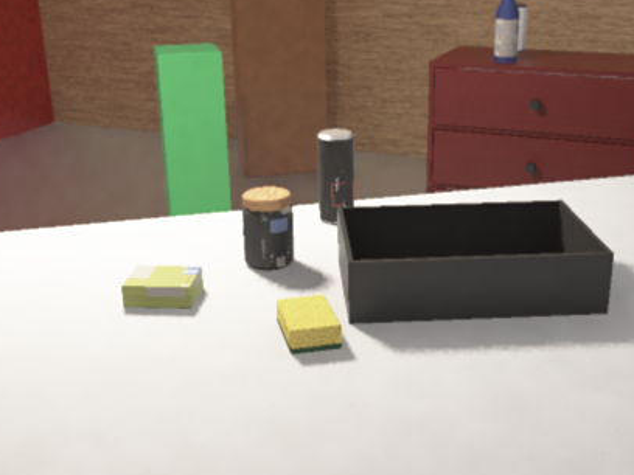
Could you check if the jar at pixel x=268, y=228 is closer to the camera than 800 millimetres? True or false?
False
Work out whether the sponge at pixel x=308, y=325 or the can at pixel x=334, y=173 is the more distant one. Answer in a sentence.
In this photo, of the sponge at pixel x=308, y=325 and the can at pixel x=334, y=173, the more distant one is the can.
Is it the spot at x=515, y=391 or the box at pixel x=162, y=286 that's closer to the camera? Answer in a sentence.
Of the spot at x=515, y=391 and the box at pixel x=162, y=286, nearest the camera position is the spot at x=515, y=391.
distance from camera to the spot at x=560, y=235? Answer in a sentence.
The camera depth at the spot at x=560, y=235 is 1181 millimetres.
The spot at x=221, y=230 is how far from the camera? Answer in a sentence.
Relative to the camera, the spot at x=221, y=230 sits at a depth of 1324 millimetres.
what depth is the spot at x=583, y=236 at
Answer in a sentence.
The spot at x=583, y=236 lies at roughly 1086 millimetres from the camera.
What is the depth value of the spot at x=597, y=303? Answer in a sentence.
The distance between the lens and the spot at x=597, y=303 is 1020 millimetres.
What's the depth of the spot at x=432, y=269 in this frame? Answer in a sentence.
In this image, the depth of the spot at x=432, y=269 is roughly 997 millimetres.
